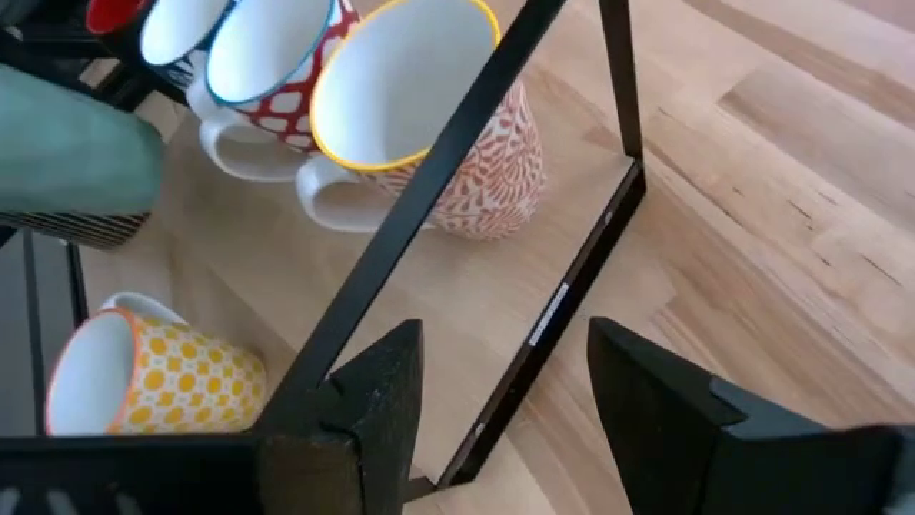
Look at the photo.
The gap between the jaw tips and the yellow-dotted mug located at (150,378) is about 256 mm.
The red-patterned mug located at (408,62) lies to the gripper's left.
Looking down the gripper's axis, the fingertips are behind the white handle located at (353,216) by 114 mm.
To grasp the white handle located at (353,216), the jaws have to slide left.
